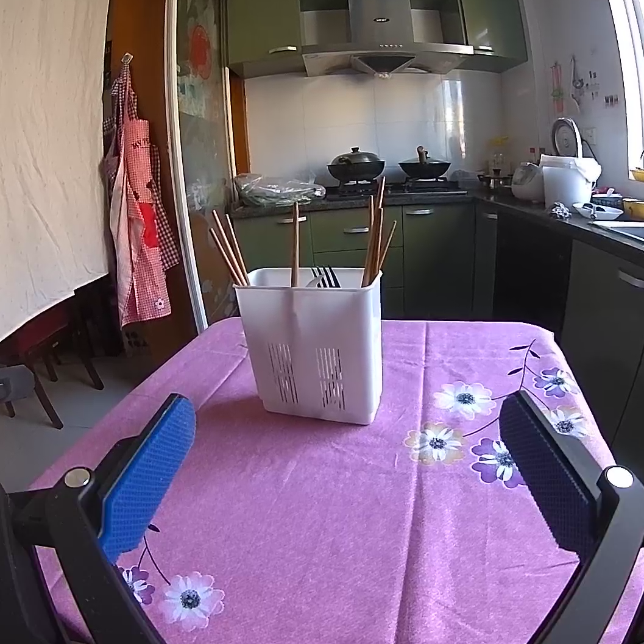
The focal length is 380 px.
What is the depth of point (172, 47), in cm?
105.0
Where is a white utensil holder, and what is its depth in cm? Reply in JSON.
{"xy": [314, 340], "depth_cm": 36.0}
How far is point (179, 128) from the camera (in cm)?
127.6
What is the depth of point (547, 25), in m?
1.486
